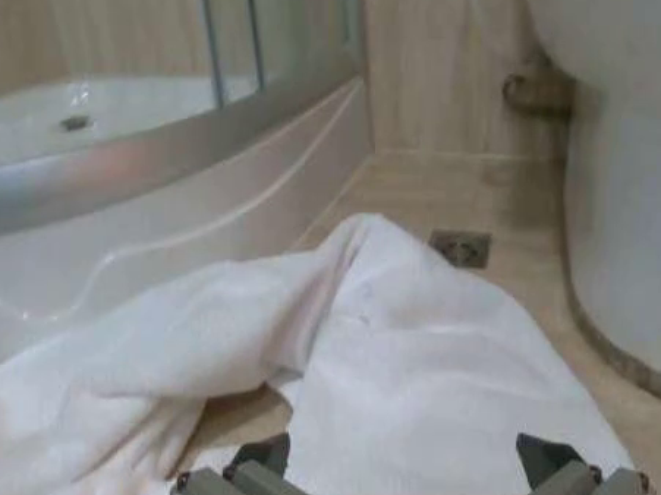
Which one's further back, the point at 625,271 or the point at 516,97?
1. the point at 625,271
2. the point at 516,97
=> 2. the point at 516,97
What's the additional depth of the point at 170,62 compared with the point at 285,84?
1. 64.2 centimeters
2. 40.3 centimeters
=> 2. 40.3 centimeters
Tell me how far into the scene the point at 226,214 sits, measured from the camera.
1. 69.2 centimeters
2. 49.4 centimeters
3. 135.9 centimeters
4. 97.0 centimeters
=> 1. 69.2 centimeters
